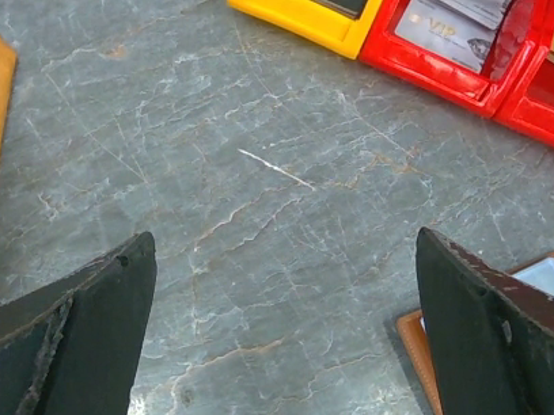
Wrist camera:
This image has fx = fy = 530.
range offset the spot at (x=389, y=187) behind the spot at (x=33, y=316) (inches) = 13
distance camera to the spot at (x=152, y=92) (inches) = 17
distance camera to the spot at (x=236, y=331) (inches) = 15
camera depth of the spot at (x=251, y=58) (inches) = 18
